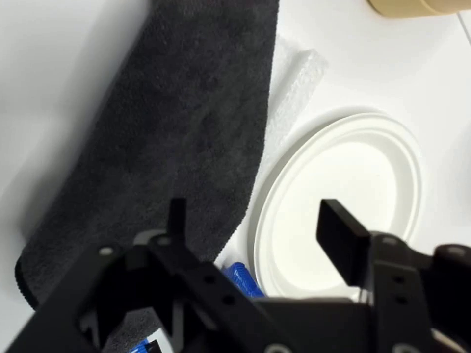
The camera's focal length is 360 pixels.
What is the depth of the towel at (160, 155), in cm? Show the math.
Physical span ~ 13.7 cm
Opposite edges: (95, 122), (249, 201)
Span in the image = sqrt((249 - 95)**2 + (201 - 122)**2) = 173 px
Depth = focal length * physical span / span in the image = 360 * 13.7 / 173 = 28.5 cm
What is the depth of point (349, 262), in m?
0.14
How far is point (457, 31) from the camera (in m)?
0.37
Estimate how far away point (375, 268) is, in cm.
9.9
